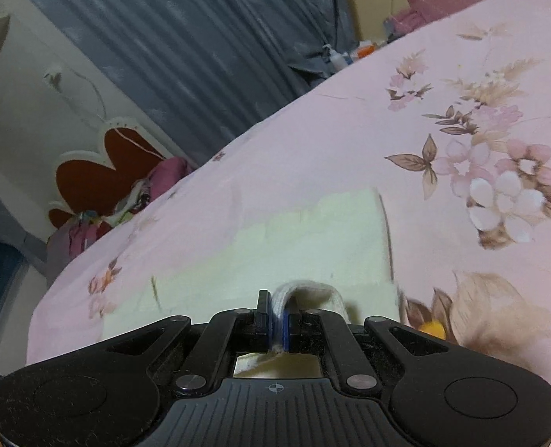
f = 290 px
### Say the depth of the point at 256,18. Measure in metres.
1.064 m

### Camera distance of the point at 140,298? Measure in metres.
0.346 m

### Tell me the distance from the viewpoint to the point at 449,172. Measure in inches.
7.4 in

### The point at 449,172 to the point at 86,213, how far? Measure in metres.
2.132 m

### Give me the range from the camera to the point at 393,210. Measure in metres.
0.203 m

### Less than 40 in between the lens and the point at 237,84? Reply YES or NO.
NO

